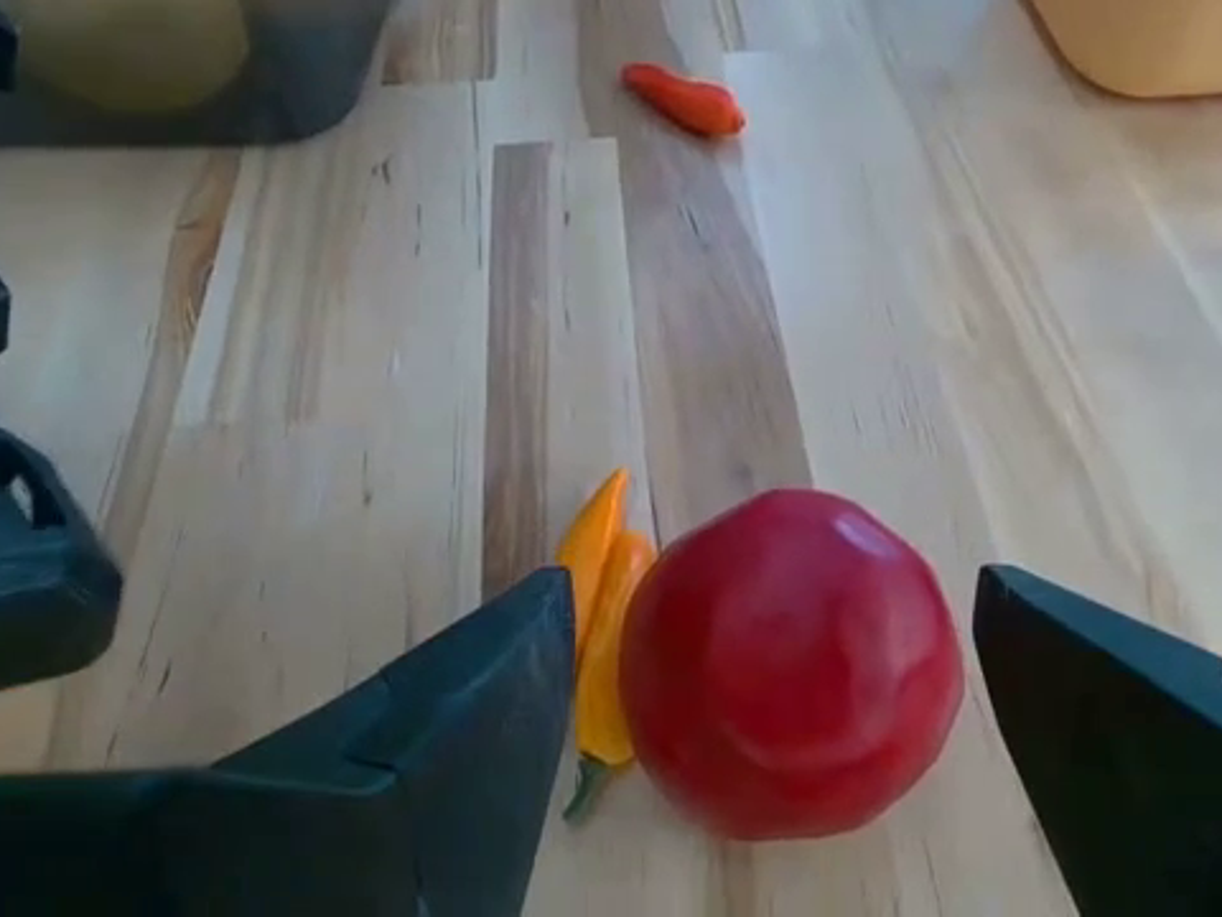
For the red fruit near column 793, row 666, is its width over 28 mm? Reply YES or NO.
YES.

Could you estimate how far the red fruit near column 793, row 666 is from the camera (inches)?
5.5 in.

